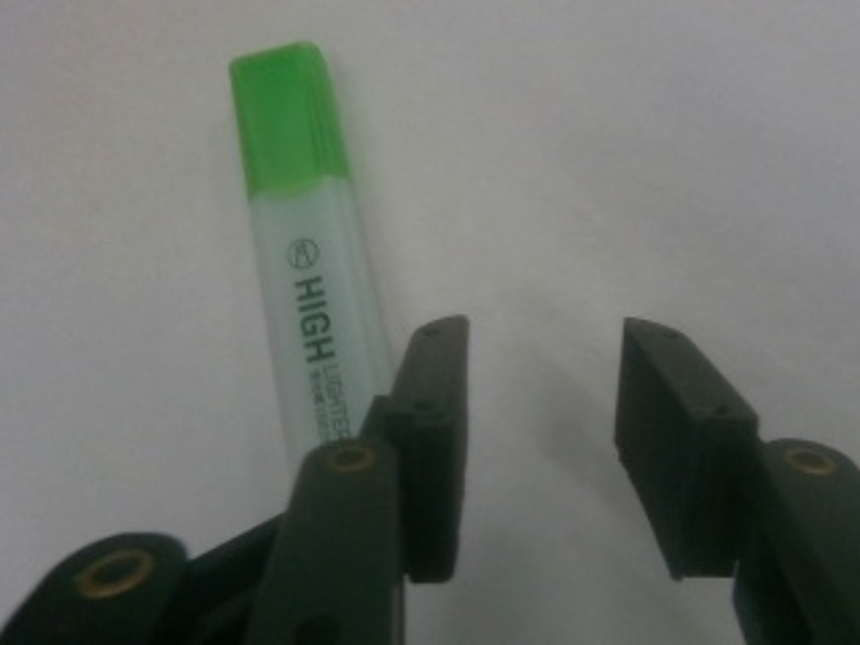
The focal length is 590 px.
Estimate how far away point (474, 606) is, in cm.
12.6
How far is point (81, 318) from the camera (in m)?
0.144
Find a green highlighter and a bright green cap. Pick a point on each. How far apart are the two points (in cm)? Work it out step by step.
Green highlighter: at (318, 299), depth ≈ 12.8 cm
Bright green cap: at (280, 76), depth ≈ 13.9 cm
Difference in the image plane ≈ 5.5 cm
Depth difference = 13.9 - 12.8 = 1.1 cm
Distance = √(difference in the image plane² + depth difference²) = √(5.5² + 1.1²) = 5.6 cm
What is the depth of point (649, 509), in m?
0.085
